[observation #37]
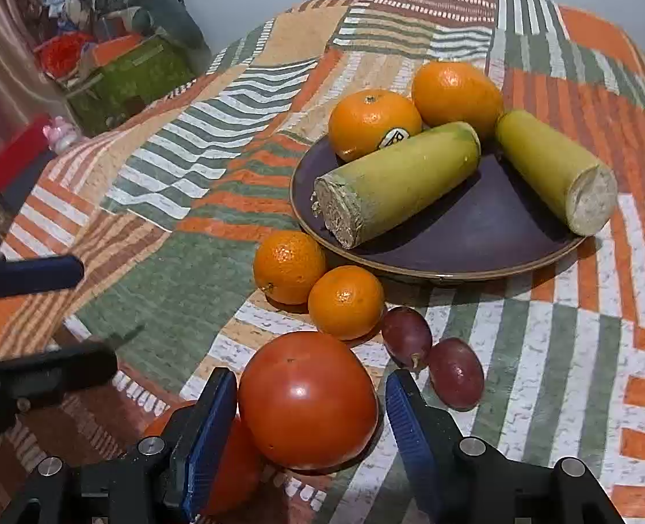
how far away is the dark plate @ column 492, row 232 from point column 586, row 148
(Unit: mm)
130 mm
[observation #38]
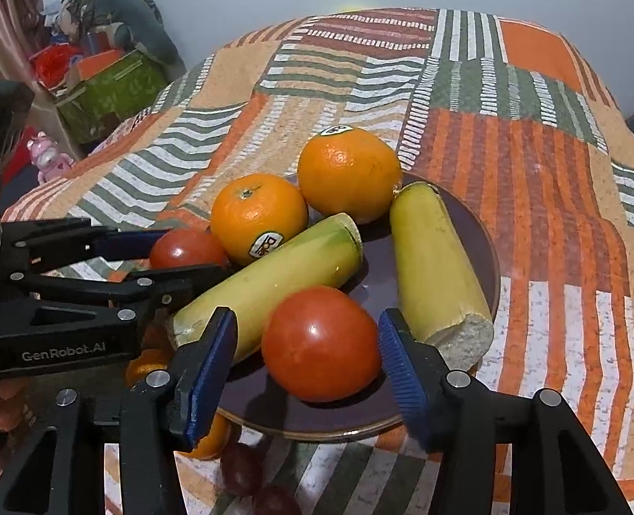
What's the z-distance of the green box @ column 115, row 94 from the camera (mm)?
1096 mm
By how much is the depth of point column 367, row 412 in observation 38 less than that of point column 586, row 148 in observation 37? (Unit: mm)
75 mm
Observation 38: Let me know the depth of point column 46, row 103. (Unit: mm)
1069 mm
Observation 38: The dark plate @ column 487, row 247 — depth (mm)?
159 mm
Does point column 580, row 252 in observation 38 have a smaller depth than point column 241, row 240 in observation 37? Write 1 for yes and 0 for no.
1
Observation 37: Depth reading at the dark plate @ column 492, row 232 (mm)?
172 mm
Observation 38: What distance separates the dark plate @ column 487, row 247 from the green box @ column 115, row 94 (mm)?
1522 mm
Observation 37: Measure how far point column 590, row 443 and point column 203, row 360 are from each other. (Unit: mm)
179 mm
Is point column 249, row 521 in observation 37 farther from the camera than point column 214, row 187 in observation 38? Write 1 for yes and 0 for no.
0
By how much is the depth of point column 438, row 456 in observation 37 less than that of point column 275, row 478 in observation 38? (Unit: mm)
52 mm
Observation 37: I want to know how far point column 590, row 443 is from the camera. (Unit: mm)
96 mm
